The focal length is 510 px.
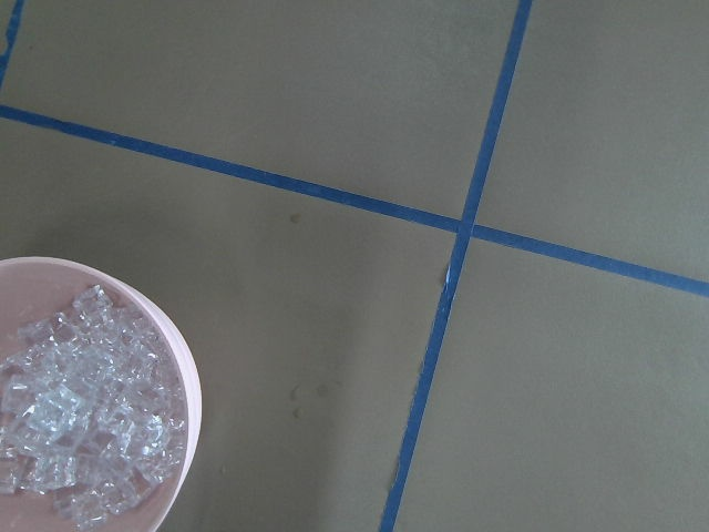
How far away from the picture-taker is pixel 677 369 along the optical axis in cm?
37.9

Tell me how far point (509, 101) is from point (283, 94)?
177 millimetres

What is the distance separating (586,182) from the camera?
0.389 m

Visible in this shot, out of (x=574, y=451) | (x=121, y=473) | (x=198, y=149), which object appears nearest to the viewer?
(x=121, y=473)

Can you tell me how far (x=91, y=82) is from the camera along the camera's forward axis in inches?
16.47

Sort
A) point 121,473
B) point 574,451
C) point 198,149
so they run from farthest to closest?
1. point 198,149
2. point 574,451
3. point 121,473

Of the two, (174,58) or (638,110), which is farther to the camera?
(174,58)

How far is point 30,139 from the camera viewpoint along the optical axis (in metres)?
0.419

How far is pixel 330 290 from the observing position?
1.305 feet

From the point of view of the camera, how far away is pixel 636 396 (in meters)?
0.380

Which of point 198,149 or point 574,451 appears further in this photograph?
point 198,149

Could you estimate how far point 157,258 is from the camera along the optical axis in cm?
40.8

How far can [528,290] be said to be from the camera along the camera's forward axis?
38.8 cm

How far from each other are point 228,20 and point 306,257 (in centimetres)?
20.3

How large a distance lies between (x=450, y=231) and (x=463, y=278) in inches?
1.49

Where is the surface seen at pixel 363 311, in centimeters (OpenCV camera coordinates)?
(0.6, 3.7, 39.5)

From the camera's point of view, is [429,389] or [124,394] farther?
[429,389]

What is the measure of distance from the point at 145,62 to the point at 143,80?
1.5 centimetres

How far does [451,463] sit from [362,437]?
0.228ft

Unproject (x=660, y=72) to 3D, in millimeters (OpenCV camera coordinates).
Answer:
(233, -146, 390)

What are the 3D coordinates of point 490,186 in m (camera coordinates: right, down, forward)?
(0.103, -0.060, 0.394)

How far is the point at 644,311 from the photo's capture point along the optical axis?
0.382 meters
